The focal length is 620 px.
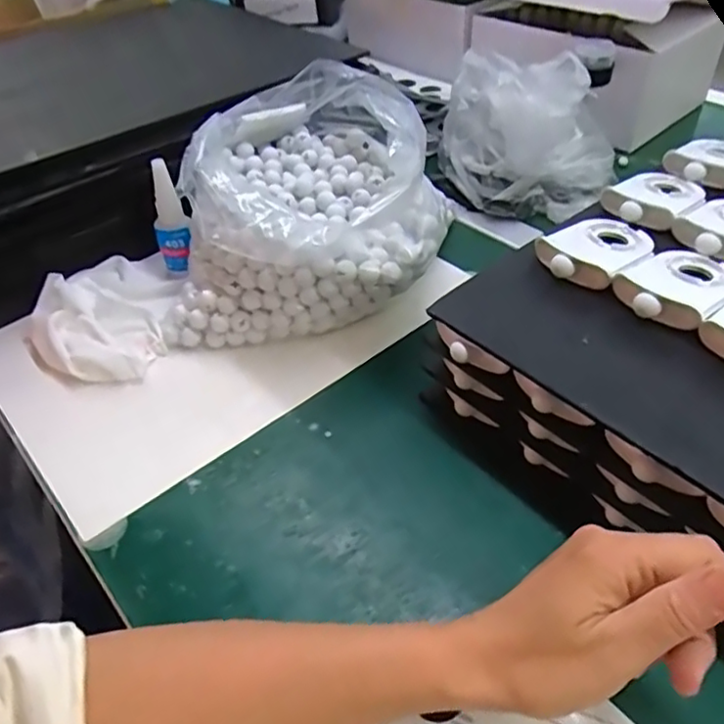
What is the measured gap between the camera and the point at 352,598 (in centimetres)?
35.0

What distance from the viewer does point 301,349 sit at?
505 mm

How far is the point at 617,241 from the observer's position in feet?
1.466

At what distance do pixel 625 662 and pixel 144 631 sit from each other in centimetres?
21.7

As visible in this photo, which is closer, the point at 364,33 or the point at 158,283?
the point at 158,283

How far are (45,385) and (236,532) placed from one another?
215 millimetres

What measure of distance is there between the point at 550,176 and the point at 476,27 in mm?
297

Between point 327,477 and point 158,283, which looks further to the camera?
point 158,283

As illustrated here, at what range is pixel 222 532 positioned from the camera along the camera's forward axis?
1.262 feet

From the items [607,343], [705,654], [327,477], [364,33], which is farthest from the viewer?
[364,33]

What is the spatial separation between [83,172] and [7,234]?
0.081 meters

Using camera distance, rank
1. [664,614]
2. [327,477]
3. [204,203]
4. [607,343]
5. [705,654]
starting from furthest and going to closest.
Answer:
[204,203] → [327,477] → [607,343] → [705,654] → [664,614]

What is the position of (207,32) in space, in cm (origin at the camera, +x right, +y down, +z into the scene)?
(-23.1, -49.3, 92.3)

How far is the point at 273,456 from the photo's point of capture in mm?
430

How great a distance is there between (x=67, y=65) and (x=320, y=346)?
0.508m

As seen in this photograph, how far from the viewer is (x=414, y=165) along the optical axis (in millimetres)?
443

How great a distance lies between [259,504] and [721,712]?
27.0 centimetres

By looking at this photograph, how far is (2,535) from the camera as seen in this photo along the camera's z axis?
68.0cm

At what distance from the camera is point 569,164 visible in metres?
0.664

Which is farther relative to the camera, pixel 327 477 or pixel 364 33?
pixel 364 33

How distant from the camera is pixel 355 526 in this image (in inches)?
15.15

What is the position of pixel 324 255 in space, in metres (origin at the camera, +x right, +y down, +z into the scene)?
(-0.027, -0.075, 0.438)

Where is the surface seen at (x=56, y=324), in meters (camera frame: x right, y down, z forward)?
(-0.241, -0.030, 0.487)
